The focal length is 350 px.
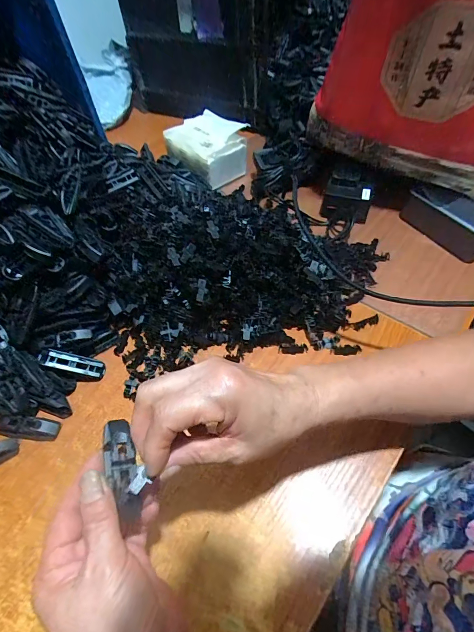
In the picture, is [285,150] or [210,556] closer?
[210,556]

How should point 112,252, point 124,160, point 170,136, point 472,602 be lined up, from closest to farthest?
1. point 472,602
2. point 112,252
3. point 124,160
4. point 170,136

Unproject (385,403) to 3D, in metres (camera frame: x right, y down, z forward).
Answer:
(0.117, 0.069, 0.276)

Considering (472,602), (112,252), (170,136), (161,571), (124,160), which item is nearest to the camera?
(472,602)

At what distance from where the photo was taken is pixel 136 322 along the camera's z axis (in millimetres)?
442

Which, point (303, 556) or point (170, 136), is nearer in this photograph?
point (303, 556)

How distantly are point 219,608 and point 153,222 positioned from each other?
0.404 metres

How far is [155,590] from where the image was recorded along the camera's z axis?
0.216m

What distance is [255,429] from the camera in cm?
23.0

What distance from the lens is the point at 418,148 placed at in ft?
1.588

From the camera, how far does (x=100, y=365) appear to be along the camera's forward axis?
42.6 centimetres

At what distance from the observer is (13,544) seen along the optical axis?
0.329m

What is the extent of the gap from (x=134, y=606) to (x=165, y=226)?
0.368 m

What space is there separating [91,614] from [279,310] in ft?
1.059

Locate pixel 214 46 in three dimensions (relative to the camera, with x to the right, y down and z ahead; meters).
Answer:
(-0.044, -0.521, 0.673)

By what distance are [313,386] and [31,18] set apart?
60.0 centimetres

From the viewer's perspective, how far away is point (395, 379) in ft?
0.917

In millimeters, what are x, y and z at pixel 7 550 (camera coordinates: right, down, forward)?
(-215, 220, 327)

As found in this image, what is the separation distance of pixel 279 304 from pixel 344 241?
0.550 ft

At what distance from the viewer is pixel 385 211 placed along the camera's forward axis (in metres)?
0.558

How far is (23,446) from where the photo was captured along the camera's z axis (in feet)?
1.250

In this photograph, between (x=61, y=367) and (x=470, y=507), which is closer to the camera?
(x=470, y=507)

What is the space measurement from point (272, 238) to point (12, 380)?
0.336 meters
